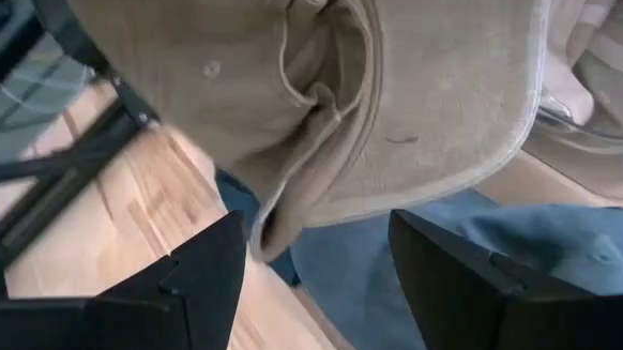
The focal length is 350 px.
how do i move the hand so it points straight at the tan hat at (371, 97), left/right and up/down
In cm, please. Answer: Right: 2.9 cm; up: 2.6 cm.
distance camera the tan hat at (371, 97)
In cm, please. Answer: 16.9 cm.
